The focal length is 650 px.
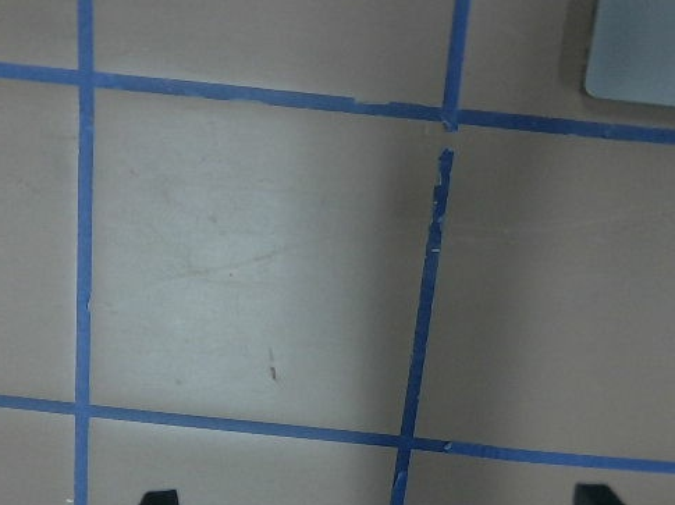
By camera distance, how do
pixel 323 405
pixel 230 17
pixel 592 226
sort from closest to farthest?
pixel 230 17 → pixel 592 226 → pixel 323 405

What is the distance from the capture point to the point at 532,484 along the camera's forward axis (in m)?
0.489

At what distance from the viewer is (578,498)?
14.3 centimetres

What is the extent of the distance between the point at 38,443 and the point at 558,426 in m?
0.391

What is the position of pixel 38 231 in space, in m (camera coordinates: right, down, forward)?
(-0.209, -0.015, 0.446)

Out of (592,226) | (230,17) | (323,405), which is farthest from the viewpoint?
(323,405)

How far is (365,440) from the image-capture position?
18.89 inches

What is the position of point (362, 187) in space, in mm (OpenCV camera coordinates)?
(17, -44, 440)

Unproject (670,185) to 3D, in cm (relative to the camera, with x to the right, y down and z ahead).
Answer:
(22.3, -4.5, 44.0)

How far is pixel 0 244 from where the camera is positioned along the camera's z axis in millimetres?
448

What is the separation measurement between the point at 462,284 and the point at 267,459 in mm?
197

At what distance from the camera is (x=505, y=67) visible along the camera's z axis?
1.388 feet

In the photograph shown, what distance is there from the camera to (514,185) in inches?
17.31

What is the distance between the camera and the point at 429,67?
42.3cm

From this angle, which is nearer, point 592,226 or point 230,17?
point 230,17

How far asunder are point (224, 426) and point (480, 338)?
20.0cm

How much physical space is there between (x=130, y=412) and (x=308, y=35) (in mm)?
298

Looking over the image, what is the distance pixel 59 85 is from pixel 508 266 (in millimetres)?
327

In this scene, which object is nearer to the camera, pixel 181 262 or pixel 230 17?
pixel 230 17

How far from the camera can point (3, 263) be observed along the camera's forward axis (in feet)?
1.480

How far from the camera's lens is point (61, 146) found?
17.07 inches

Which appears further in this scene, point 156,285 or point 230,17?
point 156,285

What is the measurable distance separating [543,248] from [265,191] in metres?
0.196
